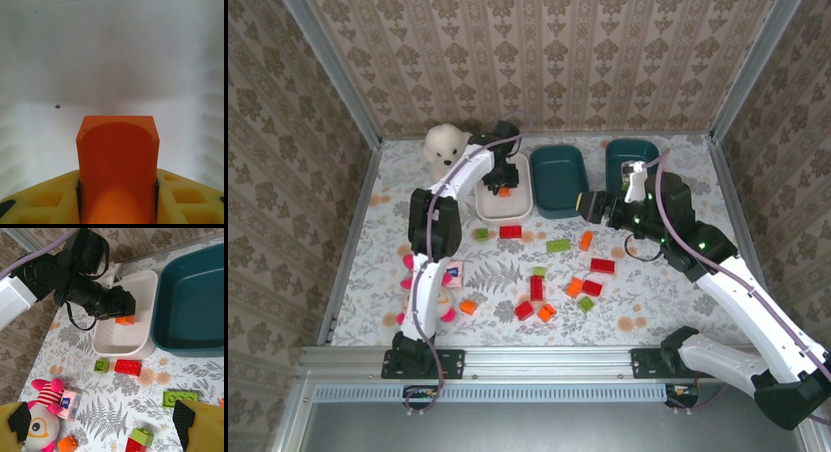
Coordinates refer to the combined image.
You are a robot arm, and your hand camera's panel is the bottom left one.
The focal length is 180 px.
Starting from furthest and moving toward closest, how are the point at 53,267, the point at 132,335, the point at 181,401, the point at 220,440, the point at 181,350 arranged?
1. the point at 132,335
2. the point at 181,350
3. the point at 53,267
4. the point at 181,401
5. the point at 220,440

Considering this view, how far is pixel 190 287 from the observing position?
461 millimetres

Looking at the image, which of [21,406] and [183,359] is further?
[183,359]

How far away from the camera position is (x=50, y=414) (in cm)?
48.5

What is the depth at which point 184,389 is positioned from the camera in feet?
1.216

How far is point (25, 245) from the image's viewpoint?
73.2cm

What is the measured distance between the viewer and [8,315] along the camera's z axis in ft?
0.865

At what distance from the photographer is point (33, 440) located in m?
0.446

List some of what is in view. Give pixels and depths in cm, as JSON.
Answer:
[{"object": "plush doll", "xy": [42, 419], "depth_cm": 46.7}]

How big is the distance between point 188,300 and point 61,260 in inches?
12.13

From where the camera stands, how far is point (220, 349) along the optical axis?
306 millimetres

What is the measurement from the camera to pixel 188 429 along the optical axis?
0.272ft

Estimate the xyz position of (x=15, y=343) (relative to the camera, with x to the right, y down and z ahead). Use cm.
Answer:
(-40.5, 1.5, 73.7)

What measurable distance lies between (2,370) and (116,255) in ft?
2.091

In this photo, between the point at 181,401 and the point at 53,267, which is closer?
the point at 181,401

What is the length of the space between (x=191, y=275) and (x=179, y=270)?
0.034 m

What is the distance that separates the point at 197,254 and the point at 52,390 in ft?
1.660

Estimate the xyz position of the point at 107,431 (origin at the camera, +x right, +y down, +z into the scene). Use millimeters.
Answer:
(-9, 212, 421)
